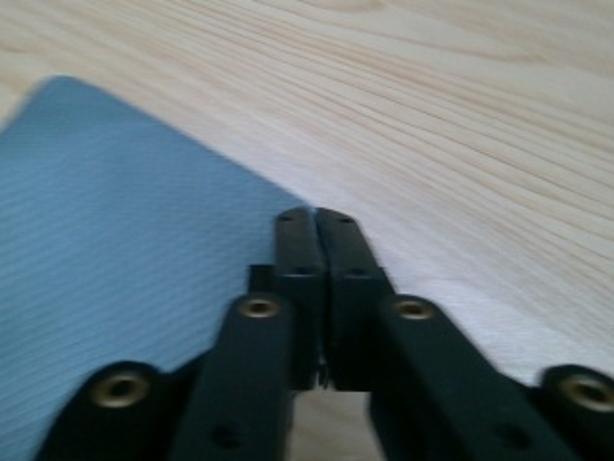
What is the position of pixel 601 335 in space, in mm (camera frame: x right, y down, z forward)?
(78, 28, 116)

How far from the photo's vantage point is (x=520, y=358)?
0.11 meters

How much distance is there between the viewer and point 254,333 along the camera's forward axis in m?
0.06

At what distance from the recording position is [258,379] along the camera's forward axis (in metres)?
0.05

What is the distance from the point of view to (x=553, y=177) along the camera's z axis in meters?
0.14

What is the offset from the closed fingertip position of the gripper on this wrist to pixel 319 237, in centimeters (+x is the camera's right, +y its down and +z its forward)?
(0.2, -0.5, -2.2)

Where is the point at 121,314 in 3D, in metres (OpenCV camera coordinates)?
(-0.042, 0.019, 0.092)

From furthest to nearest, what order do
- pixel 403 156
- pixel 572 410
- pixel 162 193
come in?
1. pixel 403 156
2. pixel 162 193
3. pixel 572 410

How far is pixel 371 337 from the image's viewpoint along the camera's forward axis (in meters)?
0.07

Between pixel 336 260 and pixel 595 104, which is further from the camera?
pixel 595 104

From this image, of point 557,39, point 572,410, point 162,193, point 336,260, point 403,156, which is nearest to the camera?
point 572,410

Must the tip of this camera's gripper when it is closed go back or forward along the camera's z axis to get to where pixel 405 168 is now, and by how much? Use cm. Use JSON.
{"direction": "forward", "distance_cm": 2.6}

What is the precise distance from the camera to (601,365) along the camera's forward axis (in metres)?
0.11

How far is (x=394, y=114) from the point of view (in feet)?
0.49

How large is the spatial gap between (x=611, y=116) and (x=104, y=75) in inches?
7.26

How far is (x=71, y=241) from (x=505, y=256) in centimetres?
11.8

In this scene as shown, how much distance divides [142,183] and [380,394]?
76 mm

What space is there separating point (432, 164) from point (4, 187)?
0.412ft

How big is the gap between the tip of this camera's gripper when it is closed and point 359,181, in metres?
0.04

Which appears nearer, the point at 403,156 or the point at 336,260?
the point at 336,260

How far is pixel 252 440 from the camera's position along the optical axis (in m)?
0.04

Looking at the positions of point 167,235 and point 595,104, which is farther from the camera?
point 595,104

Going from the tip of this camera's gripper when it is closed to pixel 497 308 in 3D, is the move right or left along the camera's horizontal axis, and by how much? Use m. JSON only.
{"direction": "right", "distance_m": 0.052}

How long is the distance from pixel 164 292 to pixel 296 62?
10.7cm

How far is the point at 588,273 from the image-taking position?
12.3 cm

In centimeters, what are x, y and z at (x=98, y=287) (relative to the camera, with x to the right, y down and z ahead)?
(-4.8, 1.3, 9.4)

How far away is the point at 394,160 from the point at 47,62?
14.5 centimetres
